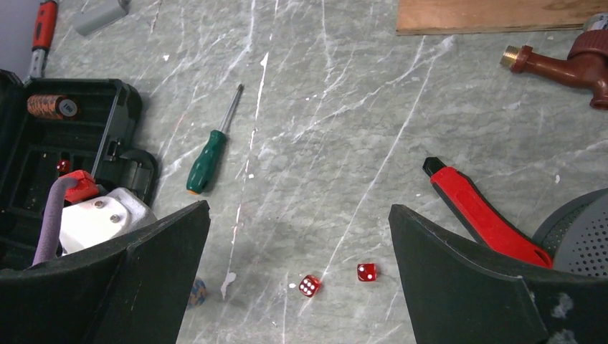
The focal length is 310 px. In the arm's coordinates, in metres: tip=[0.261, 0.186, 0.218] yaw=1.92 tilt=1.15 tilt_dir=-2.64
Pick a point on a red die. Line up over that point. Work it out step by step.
Red die: pixel (311, 283)
Spot straight below the gripper: (367, 233)
Gap right in the picture ≈ -0.058 m
Gap up in the picture ≈ -0.052 m
Picture right, in the arm's axes = (cos(yaw), sin(yaw)) = (cos(1.92), sin(1.92)) = (-0.342, 0.940)
Picture up, in the arm's axes = (-sin(yaw), cos(yaw)) = (-0.940, -0.342)
Move = gap right * picture right + gap up * picture up = -0.058 * (-0.342, 0.940) + (-0.052) * (-0.940, -0.342) = (0.069, -0.037) m
New position = tip + move = (0.261, 0.186) + (0.069, -0.037) = (0.330, 0.149) m
Length of the move = sqrt(0.069^2 + (-0.037)^2) = 0.078 m
Already lined up (within 0.02 m)? 0.078 >= 0.02, so no
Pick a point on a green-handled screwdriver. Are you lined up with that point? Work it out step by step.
Green-handled screwdriver: pixel (206, 163)
Spot straight below the gripper: (367, 233)
Gap right in the picture ≈ -0.196 m
Gap up in the picture ≈ 0.092 m
Picture right, in the arm's axes = (cos(yaw), sin(yaw)) = (cos(1.92), sin(1.92)) = (-0.342, 0.940)
Picture up, in the arm's axes = (-sin(yaw), cos(yaw)) = (-0.940, -0.342)
Move = gap right * picture right + gap up * picture up = -0.196 * (-0.342, 0.940) + 0.092 * (-0.940, -0.342) = (-0.019, -0.216) m
New position = tip + move = (0.261, 0.186) + (-0.019, -0.216) = (0.242, -0.030) m
Length of the move = sqrt((-0.019)^2 + (-0.216)^2) = 0.217 m
Lined up (within 0.02 m)? 0.217 >= 0.02, so no
